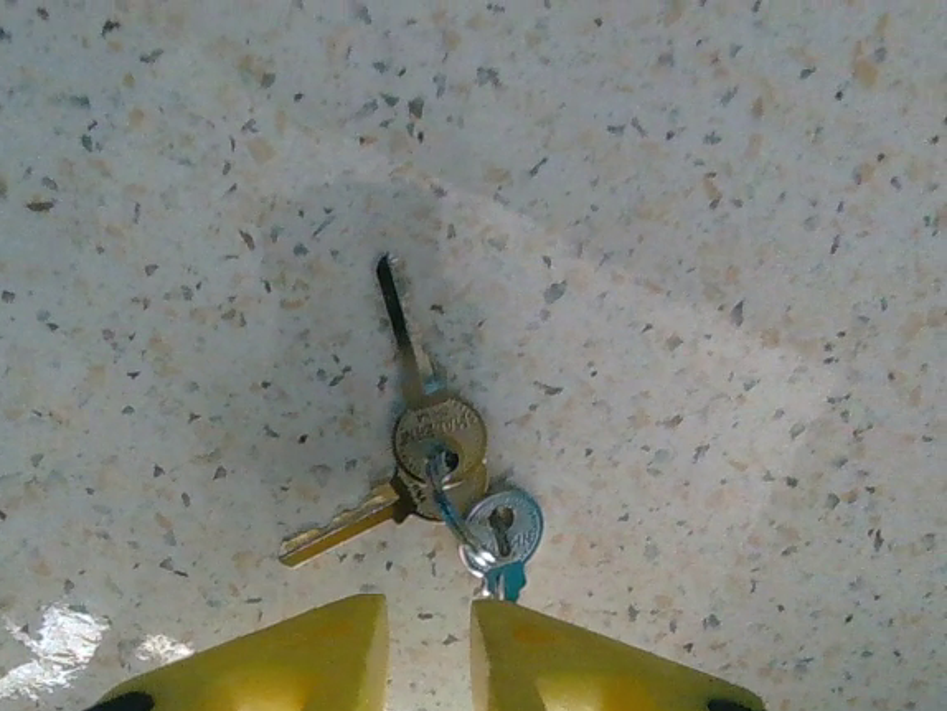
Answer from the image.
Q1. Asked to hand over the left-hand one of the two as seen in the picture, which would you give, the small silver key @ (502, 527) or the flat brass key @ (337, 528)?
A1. The flat brass key.

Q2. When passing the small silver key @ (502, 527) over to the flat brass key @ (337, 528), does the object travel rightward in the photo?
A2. No.

